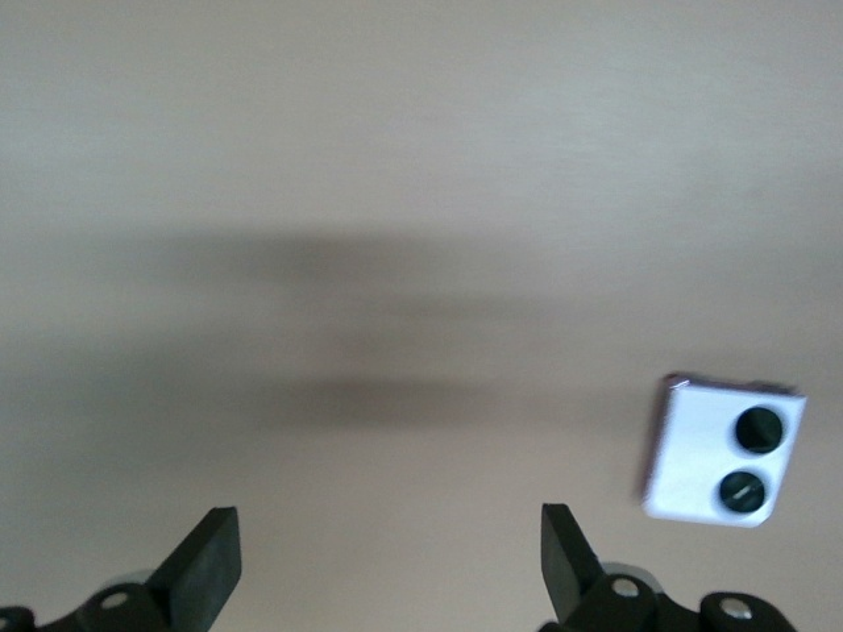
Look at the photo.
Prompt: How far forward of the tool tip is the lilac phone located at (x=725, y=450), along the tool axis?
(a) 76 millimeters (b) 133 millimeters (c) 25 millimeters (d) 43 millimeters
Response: (b) 133 millimeters

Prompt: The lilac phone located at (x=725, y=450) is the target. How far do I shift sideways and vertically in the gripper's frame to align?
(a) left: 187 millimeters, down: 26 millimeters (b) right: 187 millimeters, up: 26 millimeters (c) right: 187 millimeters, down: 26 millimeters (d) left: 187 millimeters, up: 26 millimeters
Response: (c) right: 187 millimeters, down: 26 millimeters

